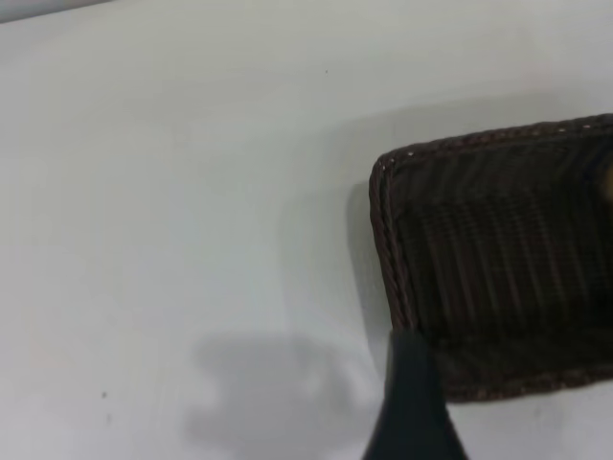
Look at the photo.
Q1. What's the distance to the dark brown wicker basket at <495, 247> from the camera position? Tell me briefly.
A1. Its depth is about 53.3 cm.

